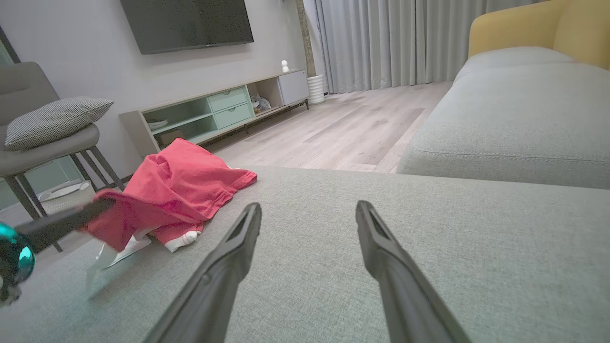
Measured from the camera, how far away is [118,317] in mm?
222

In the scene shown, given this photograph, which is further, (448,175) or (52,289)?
(448,175)

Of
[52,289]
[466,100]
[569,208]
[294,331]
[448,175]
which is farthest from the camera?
[466,100]

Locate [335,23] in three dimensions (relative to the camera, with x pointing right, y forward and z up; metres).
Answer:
(0.430, 3.336, 2.417)

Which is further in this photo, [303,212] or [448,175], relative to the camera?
[448,175]

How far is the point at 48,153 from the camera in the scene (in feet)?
3.382

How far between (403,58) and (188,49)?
8.571 feet

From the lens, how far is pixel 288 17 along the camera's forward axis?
9.761 ft

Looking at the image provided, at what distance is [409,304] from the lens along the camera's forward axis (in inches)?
2.46

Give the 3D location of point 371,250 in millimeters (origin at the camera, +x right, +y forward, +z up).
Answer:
(24, 84, -21)

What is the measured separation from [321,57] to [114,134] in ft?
10.079

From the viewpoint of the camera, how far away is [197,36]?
6.699 feet

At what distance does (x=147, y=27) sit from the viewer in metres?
1.717

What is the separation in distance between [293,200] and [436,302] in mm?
277

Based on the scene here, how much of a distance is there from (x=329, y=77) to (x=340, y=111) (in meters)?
1.527

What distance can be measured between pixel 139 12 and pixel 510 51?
2742 millimetres

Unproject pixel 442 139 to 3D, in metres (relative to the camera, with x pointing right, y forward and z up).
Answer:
(0.299, 0.511, 0.113)

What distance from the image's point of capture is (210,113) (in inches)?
79.38

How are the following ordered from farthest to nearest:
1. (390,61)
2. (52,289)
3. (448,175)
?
(390,61)
(448,175)
(52,289)

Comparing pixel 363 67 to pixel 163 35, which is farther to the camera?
pixel 363 67

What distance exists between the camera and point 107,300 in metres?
0.246

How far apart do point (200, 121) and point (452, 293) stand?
7.700 feet

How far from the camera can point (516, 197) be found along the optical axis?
25.2 centimetres
